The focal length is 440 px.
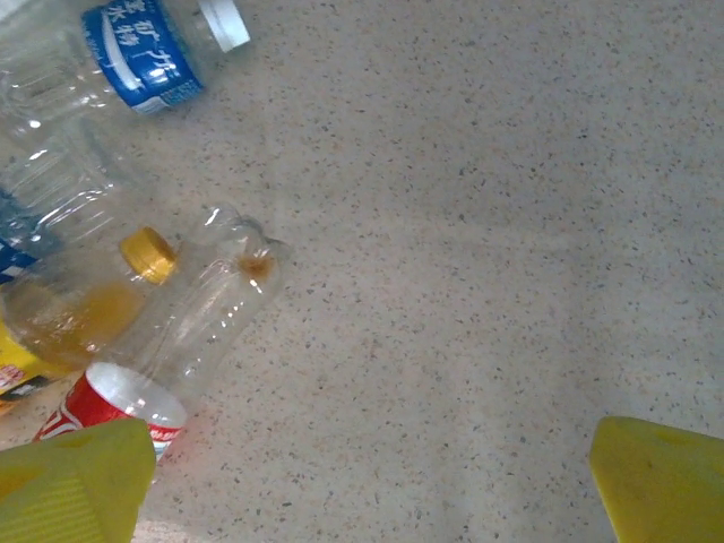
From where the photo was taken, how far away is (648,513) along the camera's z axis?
0.250ft

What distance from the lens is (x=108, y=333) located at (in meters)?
0.255

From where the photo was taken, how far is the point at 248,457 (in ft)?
0.892

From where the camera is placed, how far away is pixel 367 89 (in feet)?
1.017

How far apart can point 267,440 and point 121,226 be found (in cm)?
17.2

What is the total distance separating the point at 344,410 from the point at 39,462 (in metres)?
0.215

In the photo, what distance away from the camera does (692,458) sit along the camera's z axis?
70 millimetres

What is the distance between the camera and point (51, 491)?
65 mm

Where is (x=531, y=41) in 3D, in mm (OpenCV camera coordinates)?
(119, -167, 312)

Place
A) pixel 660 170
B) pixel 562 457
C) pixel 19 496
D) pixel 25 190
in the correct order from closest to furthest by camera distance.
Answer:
1. pixel 19 496
2. pixel 25 190
3. pixel 562 457
4. pixel 660 170

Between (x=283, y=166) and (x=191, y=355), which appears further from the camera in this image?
(x=283, y=166)

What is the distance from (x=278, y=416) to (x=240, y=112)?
0.684ft

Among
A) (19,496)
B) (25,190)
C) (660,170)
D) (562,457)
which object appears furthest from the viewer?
(660,170)

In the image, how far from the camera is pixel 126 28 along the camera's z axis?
0.252 m

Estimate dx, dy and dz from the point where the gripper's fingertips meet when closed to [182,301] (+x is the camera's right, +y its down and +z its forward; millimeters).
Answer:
(-101, -21, 151)

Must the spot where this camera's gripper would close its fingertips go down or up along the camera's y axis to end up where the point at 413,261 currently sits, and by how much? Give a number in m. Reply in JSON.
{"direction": "up", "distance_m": 0.044}

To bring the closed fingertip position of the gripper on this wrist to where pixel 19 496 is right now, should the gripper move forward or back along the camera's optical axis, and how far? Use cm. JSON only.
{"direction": "back", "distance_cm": 3.1}

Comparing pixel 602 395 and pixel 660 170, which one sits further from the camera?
pixel 660 170

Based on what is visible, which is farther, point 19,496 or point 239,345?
point 239,345

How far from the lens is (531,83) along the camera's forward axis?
30.7 cm

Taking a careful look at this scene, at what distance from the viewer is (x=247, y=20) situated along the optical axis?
0.322 meters

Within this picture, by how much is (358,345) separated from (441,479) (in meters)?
0.095

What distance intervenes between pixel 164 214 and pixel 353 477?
0.212 m

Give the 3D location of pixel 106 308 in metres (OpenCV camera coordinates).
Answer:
(-0.148, 0.019, 0.253)

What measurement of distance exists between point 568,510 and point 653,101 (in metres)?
0.274

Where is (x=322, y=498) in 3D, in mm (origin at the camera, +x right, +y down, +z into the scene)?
(-25, 135, 267)

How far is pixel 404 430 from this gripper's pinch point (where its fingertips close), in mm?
190
